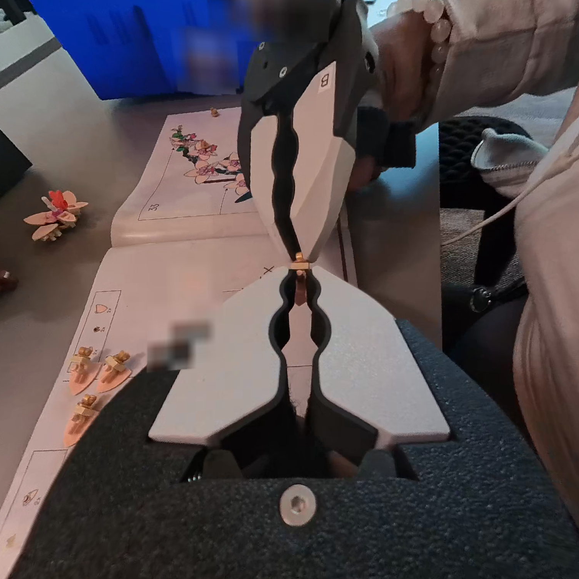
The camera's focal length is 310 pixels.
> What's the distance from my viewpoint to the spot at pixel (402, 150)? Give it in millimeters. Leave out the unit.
162
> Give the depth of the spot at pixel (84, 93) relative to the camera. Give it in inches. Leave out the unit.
15.8
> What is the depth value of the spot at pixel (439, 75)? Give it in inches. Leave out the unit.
7.6
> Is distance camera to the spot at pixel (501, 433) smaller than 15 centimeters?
yep
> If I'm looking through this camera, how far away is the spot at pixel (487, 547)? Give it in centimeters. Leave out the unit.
4.4
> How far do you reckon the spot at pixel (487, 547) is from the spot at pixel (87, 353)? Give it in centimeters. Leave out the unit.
19.7
